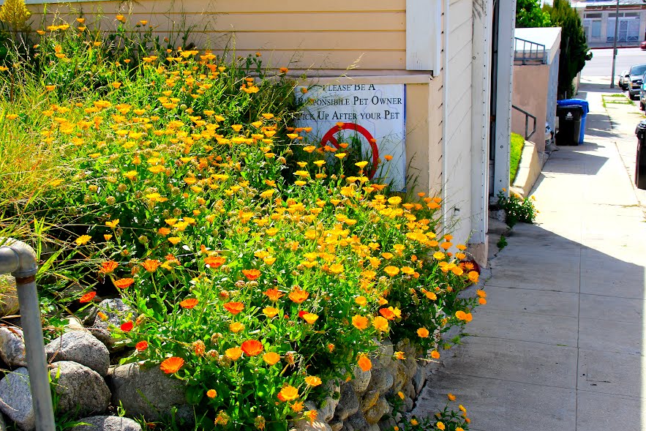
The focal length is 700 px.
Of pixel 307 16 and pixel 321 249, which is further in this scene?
pixel 307 16

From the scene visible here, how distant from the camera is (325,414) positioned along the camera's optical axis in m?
3.26

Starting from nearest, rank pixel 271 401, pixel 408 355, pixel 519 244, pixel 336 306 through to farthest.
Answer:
pixel 271 401, pixel 336 306, pixel 408 355, pixel 519 244

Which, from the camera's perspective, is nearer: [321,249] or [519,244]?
[321,249]

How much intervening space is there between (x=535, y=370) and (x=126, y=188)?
11.7 ft

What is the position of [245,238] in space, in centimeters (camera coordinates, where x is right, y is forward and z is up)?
(-39, 356, -11)

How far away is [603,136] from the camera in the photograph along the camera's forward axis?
20.6m

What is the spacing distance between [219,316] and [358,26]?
11.9 ft

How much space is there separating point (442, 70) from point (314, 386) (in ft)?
12.3

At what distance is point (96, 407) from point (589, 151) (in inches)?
677

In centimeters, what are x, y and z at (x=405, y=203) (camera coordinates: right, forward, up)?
(66, 564, 10)

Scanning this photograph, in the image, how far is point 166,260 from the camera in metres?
3.43

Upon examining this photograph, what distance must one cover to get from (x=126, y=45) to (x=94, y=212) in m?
3.38

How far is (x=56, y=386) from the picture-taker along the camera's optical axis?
2.75 metres

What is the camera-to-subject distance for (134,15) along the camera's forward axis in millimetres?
6761

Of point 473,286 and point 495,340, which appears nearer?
point 495,340

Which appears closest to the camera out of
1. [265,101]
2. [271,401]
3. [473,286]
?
[271,401]

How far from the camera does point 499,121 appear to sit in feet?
34.0

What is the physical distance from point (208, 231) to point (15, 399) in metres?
1.37

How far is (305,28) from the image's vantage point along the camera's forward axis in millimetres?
6149

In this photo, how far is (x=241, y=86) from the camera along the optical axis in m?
5.65

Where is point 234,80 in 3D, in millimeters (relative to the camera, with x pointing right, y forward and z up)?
(-741, 5892, 1133)

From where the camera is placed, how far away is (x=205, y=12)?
256 inches
